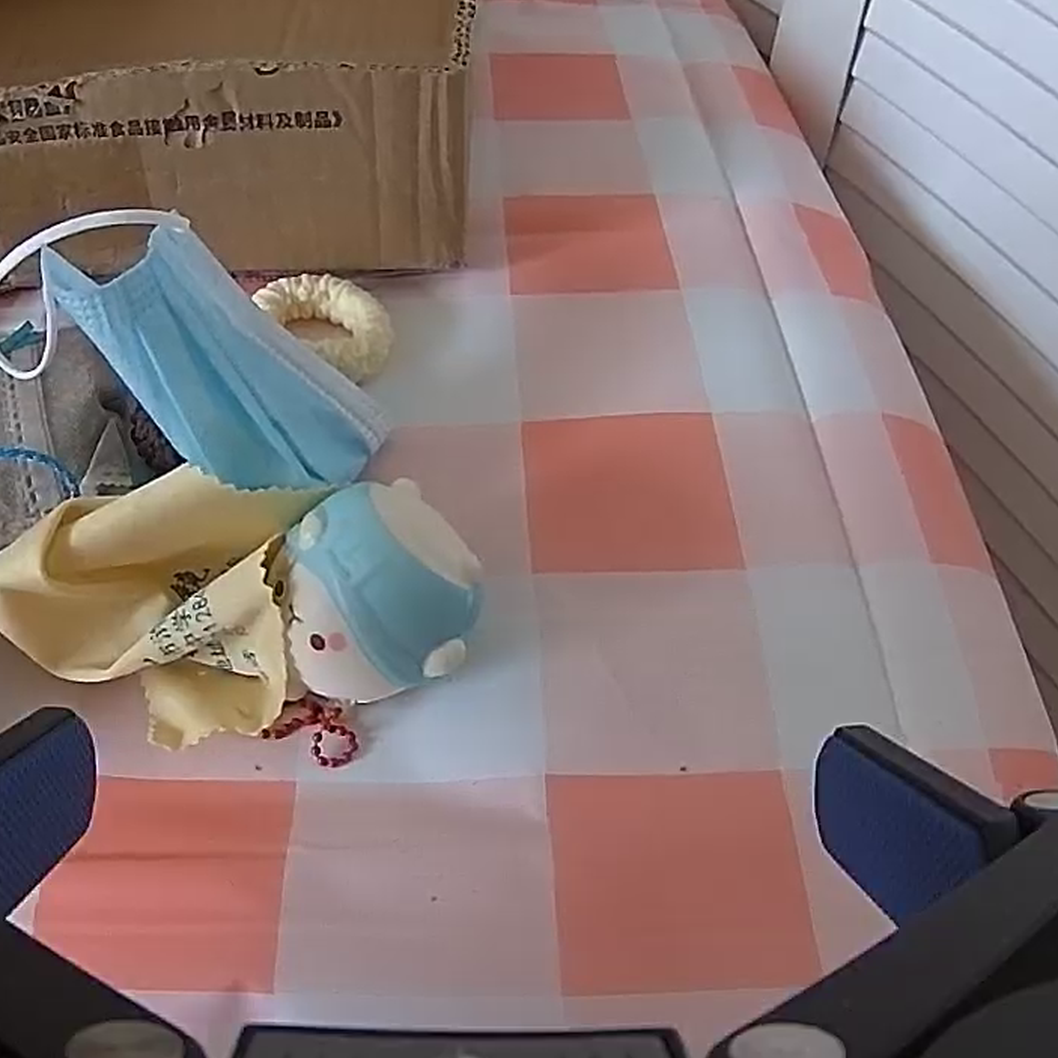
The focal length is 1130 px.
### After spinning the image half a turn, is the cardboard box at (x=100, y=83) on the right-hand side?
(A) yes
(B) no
A

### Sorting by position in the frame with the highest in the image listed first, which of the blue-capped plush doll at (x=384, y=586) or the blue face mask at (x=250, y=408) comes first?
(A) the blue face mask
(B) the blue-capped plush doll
A

